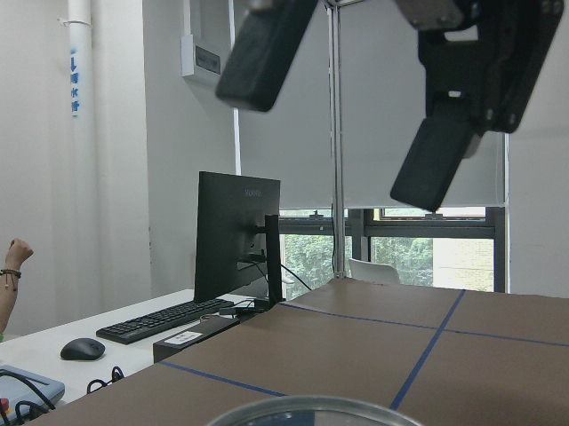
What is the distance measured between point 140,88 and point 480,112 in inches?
91.40

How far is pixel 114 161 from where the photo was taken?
2340 millimetres

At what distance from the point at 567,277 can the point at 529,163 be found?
1.977 feet

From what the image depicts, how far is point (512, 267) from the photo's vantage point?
2.17 metres

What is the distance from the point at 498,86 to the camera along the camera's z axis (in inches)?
6.96

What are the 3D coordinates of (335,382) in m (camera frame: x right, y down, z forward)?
(0.077, 0.255, 0.627)

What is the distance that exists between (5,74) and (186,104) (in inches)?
36.93

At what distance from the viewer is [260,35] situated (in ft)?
0.40

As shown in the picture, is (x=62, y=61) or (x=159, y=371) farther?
(x=62, y=61)

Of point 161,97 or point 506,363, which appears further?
point 161,97

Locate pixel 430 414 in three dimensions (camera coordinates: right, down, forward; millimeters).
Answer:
(188, 257, 529)

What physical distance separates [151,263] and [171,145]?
0.69 metres

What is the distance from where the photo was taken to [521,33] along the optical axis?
0.18 metres

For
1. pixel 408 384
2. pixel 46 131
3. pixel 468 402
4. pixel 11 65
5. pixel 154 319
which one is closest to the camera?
pixel 468 402

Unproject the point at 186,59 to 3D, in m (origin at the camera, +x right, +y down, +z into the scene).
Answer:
(-0.593, -0.941, 2.488)

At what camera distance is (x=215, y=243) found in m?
1.03

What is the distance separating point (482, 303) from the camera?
105.7cm

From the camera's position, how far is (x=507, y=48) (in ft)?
0.55

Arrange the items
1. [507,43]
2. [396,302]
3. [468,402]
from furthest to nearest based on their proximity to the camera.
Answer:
1. [396,302]
2. [468,402]
3. [507,43]

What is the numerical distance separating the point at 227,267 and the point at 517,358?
2.243 feet

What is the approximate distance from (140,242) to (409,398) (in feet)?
6.50

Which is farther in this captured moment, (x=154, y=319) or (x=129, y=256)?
(x=129, y=256)

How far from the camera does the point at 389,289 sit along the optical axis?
1.22 m
